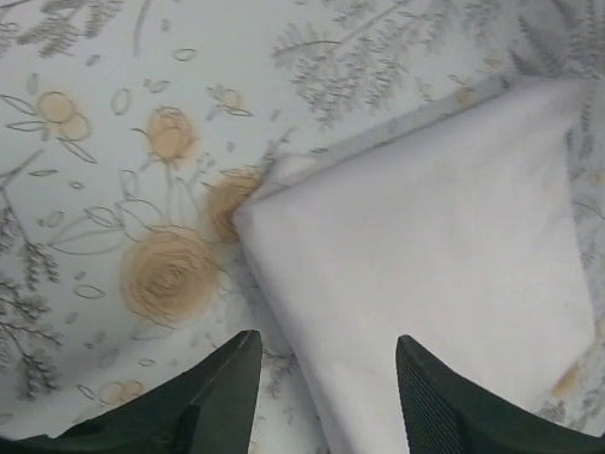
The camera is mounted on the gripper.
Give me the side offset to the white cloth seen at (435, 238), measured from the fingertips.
right by 54 millimeters

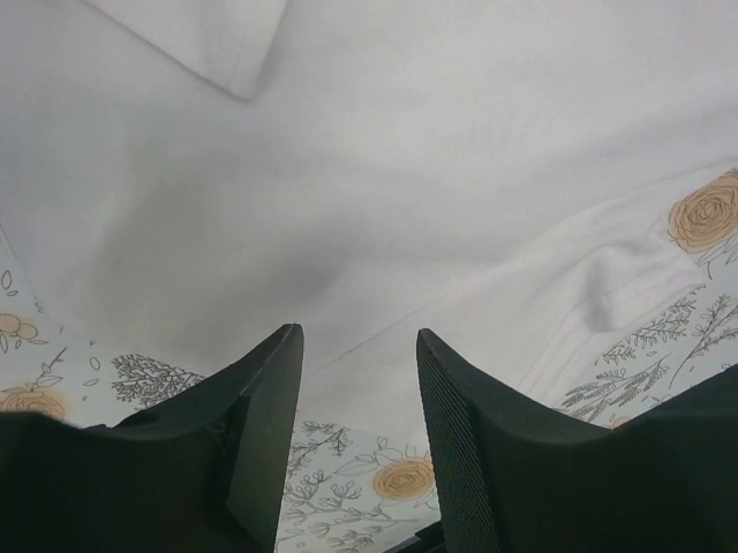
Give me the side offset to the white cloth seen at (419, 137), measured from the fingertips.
right by 23 millimeters

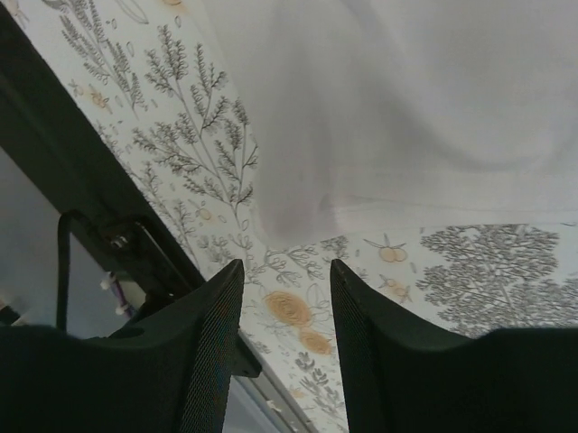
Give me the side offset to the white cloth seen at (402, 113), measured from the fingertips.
right by 49 millimeters

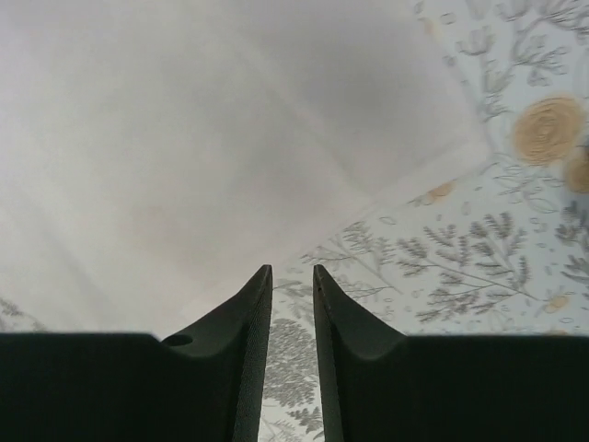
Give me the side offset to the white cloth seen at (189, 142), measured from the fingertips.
left by 65 millimeters

